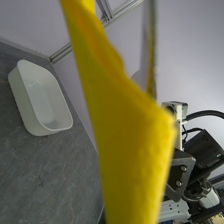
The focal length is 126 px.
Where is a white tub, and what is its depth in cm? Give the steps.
Location: (30, 108)
Opposite edges: (25, 60), (52, 134)
Size in the image = sqrt((52 - 25)^2 + (134 - 60)^2) = 79 px
True size: about 24.4 cm
Depth = focal length * true size / size in the image = 126 * 24.4 / 79 = 38.9 cm
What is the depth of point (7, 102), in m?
0.365
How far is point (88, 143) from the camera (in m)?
0.666
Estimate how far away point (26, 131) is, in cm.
37.9
